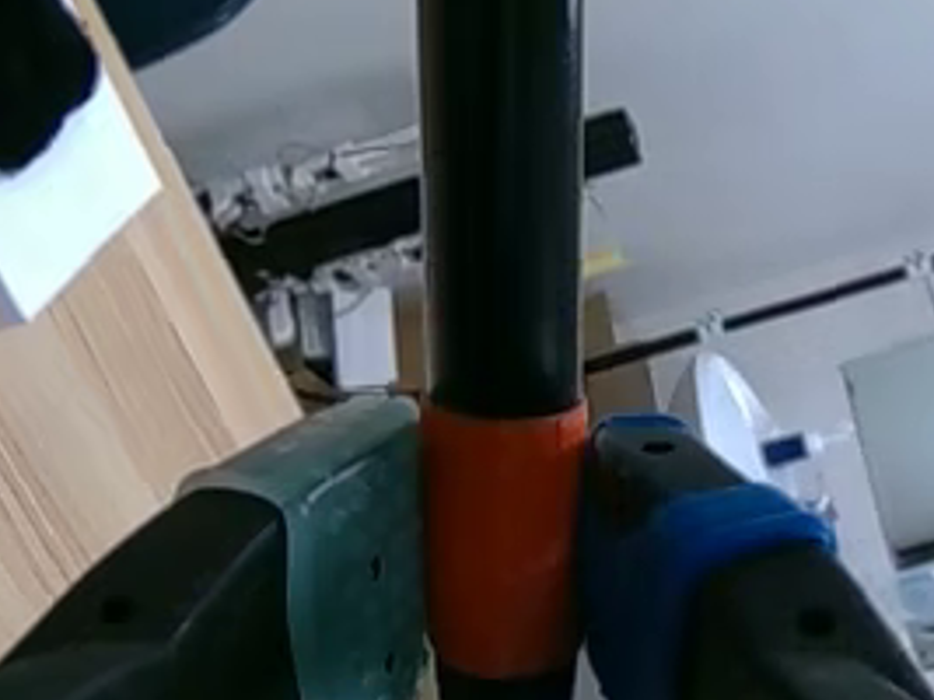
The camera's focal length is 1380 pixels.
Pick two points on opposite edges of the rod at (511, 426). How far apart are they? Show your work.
Real span ≈ 1.3 cm
Edges: (421, 426), (585, 426)
Span in pixels = 585 − 421 = 164 px
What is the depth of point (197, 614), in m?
0.085
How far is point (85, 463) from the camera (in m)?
0.510
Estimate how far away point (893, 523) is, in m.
2.679
